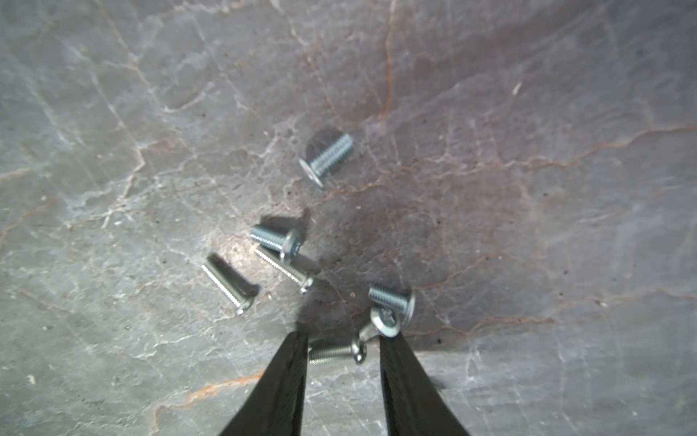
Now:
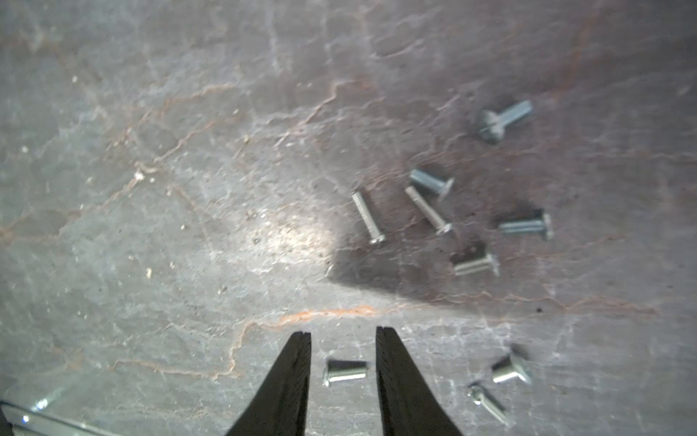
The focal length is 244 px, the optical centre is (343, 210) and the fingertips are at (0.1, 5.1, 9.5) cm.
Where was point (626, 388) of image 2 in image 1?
[547, 395]
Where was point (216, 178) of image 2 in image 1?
[56, 272]
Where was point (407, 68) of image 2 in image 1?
[209, 117]
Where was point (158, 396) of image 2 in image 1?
out of view
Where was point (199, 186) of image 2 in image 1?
[41, 284]
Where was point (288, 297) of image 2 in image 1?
[184, 375]
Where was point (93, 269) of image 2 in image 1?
out of view
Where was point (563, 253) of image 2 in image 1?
[445, 281]
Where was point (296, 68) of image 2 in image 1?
[87, 138]
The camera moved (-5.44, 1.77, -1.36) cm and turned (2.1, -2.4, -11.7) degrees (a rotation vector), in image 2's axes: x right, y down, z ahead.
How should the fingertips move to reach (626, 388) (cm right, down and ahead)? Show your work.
In image 1: (547, 395)
Lens distortion: small
Corrected for the turn = (547, 395) rotated by (-2.1, 2.4, 11.7) degrees = (526, 458)
Parallax in x = 526 − 626 = -100 px
Pixels from centre = 526 − 343 = 183 px
Depth = (focal length × move right − pixels from centre × move ahead) ÷ parallax = (244 × (-5.44) − 183 × (-1.36)) ÷ (-100) = (-1327.36 − (-248.88)) ÷ (-100) = -1078.48 ÷ (-100) = 10.8 cm
Right of the camera ≈ 12.6 cm
Down from the camera ≈ 7.4 cm
From the fingertips = (right, down, depth) − fingertips = (12.6, 7.4, 10.8) − (0.1, 5.1, 9.5) = (12.5, 2.3, 1.3) cm
Would closing now pinch that exact spot? no
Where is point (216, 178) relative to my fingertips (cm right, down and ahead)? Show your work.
In image 1: (56, 272)
Lens distortion: small
Corrected for the turn = (56, 272) rotated by (-2.1, 2.4, 11.7) degrees = (71, 222)
Parallax in x = 71 − 216 = -145 px
Pixels from centre = 71 − 343 = -272 px
Depth = (focal length × move right − pixels from centre × move ahead) ÷ parallax = (244 × (-5.44) − (-272) × (-1.36)) ÷ (-145) = (-1327.36 − 369.92) ÷ (-145) = -1697.28 ÷ (-145) = 11.7 cm
Right of the camera = (x − centre x) × depth ÷ focal length = (216 − 343) × 11.7 ÷ 244 = -6.1 cm
Down from the camera = (y − centre y) × depth ÷ focal length = (178 − 210) × 11.7 ÷ 244 = -1.5 cm
From the fingertips = (right, down, depth) − fingertips = (-6.1, -1.5, 11.7) − (0.1, 5.1, 9.5) = (-6.2, -6.6, 2.2) cm
Would closing now pinch that exact spot? no
